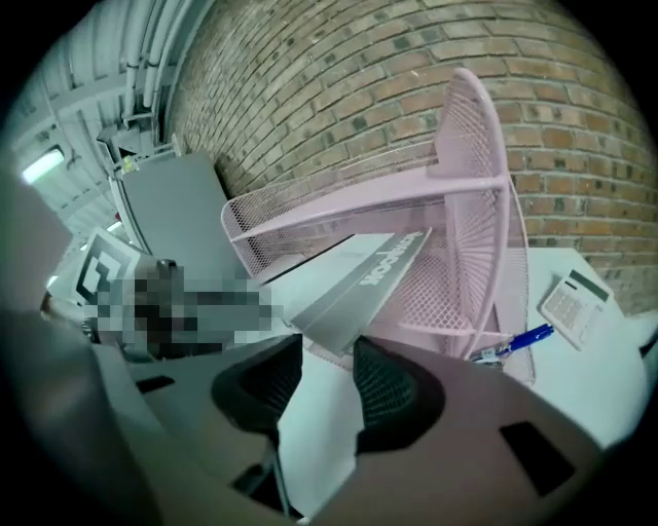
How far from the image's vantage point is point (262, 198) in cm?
19.8

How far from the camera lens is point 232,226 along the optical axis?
16.7 cm

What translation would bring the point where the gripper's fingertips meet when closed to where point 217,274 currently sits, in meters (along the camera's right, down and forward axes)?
(-0.583, 0.029, 0.624)

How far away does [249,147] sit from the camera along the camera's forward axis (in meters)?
0.572

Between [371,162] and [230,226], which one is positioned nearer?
[230,226]

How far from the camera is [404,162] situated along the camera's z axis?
1.130 feet

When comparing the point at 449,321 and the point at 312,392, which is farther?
the point at 312,392

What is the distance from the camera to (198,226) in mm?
651

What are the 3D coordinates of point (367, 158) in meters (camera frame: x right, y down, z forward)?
(0.115, -0.288, 0.388)

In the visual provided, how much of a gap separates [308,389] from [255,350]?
0.729 feet

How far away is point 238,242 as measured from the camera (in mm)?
169

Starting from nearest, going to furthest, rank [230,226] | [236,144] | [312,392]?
[230,226] < [312,392] < [236,144]

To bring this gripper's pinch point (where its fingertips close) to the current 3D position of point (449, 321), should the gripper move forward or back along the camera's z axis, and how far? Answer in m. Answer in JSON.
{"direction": "back", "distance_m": 0.028}

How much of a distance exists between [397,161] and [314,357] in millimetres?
500

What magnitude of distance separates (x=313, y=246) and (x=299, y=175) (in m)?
0.302

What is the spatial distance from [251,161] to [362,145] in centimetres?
53.2

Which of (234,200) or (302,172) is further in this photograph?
(302,172)

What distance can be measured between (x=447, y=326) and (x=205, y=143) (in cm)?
134.6

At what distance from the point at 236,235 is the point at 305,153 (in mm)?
456

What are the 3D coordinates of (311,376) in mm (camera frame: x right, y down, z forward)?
(-28, 202, 229)

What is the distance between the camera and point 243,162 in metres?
0.643

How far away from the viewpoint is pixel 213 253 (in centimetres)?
71.5

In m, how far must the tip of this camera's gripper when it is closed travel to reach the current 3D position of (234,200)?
0.176

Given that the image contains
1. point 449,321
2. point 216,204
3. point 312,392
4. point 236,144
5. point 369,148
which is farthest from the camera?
point 216,204

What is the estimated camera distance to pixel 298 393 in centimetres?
20.7

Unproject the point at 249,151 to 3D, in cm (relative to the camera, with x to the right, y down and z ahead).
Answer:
(-36.0, -50.1, 58.7)

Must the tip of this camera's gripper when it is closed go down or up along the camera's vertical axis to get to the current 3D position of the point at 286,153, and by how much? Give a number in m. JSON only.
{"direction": "up", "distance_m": 0.454}
